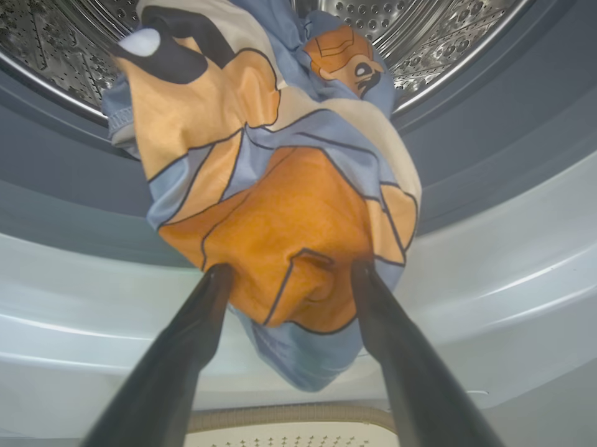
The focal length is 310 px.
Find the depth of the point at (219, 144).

approx. 4.3 inches

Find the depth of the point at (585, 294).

approx. 4.9 inches

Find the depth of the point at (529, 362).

approx. 6.6 inches

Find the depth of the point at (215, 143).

approx. 4.3 inches

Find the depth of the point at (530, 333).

approx. 5.6 inches

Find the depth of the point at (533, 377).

approx. 7.3 inches

